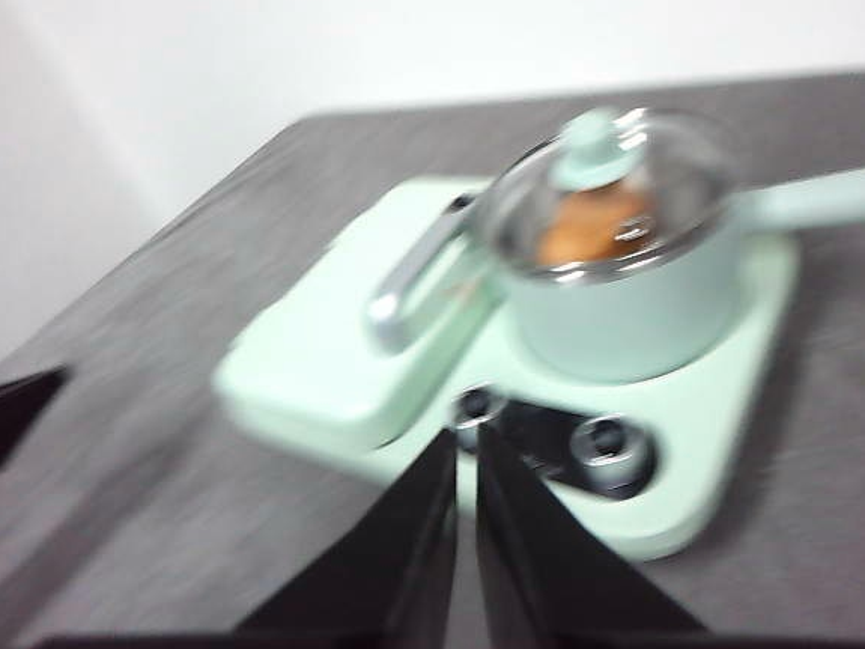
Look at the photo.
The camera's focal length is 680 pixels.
Quick question, how long is the lid at pixel column 613, row 198 (centimeters)? Answer in a sentence. In real life, the lid at pixel column 613, row 198 is about 15.3 centimeters long.
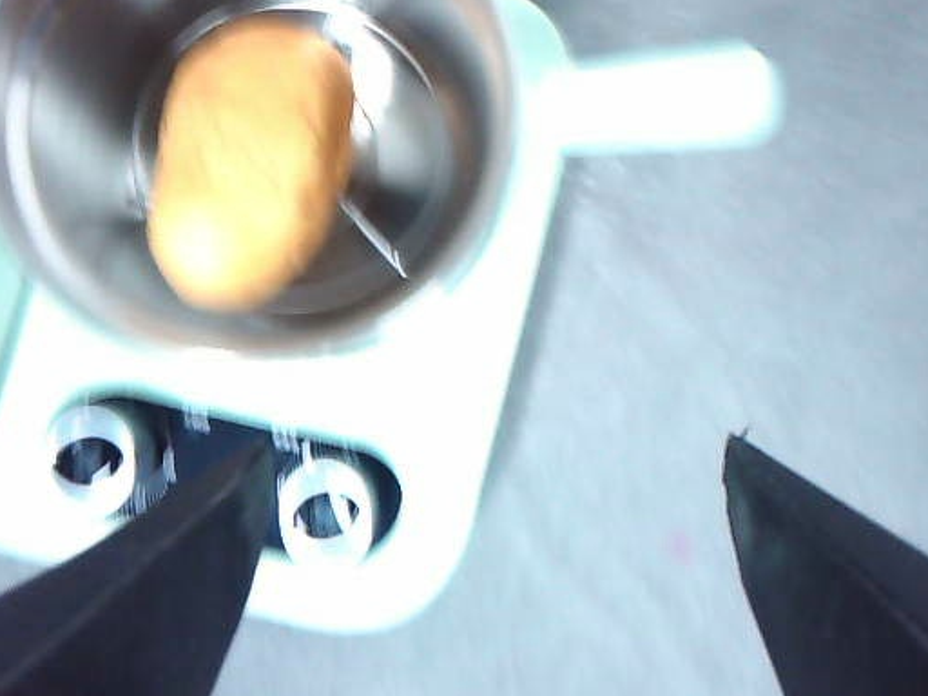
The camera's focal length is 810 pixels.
Quick question, how long is the tan potato at pixel column 254, row 162 (centimeters)? Answer in a sentence. In real life, the tan potato at pixel column 254, row 162 is about 9.0 centimeters long.
